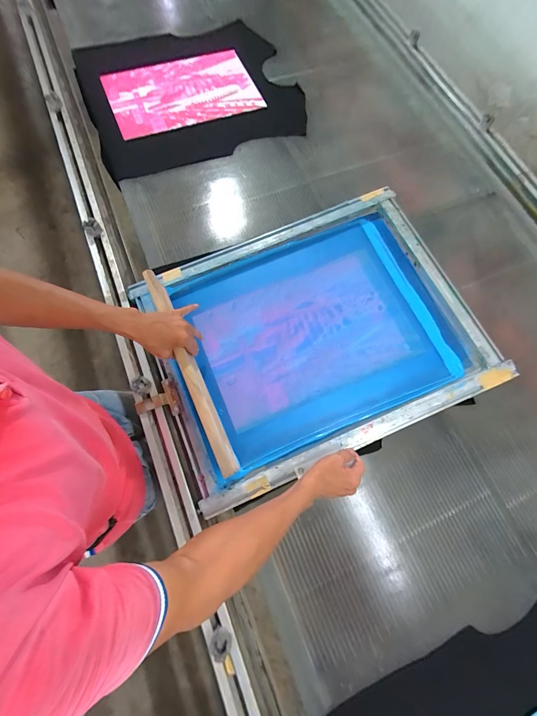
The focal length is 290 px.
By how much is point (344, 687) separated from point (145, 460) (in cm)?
57.9

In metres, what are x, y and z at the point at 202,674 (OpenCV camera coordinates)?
(-0.248, 1.189, 1.073)

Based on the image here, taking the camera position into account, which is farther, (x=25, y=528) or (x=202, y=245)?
(x=202, y=245)

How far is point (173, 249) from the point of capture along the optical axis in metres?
0.760

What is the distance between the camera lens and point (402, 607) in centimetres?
56.4

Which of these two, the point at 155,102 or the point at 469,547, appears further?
the point at 155,102

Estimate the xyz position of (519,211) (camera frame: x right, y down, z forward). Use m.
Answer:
(0.741, -0.433, 0.844)

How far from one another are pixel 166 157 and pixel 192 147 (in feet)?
0.280

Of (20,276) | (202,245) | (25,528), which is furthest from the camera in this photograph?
(202,245)

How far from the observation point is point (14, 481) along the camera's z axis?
200mm

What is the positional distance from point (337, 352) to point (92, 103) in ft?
3.400

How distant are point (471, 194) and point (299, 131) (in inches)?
22.67

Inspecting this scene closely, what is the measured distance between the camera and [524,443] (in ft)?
2.181

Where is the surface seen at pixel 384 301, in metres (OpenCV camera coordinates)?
(0.291, -0.143, 0.719)

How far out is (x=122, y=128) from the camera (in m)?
0.810

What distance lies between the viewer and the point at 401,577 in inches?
22.94

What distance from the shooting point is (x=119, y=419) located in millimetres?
660

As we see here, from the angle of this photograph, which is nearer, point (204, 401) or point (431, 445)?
point (204, 401)

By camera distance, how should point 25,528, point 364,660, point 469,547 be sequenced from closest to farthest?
point 25,528, point 364,660, point 469,547

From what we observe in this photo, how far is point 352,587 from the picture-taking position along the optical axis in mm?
574

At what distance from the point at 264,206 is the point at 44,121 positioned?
143.0 cm

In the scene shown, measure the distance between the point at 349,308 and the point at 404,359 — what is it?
18.0cm

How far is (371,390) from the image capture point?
0.656 m
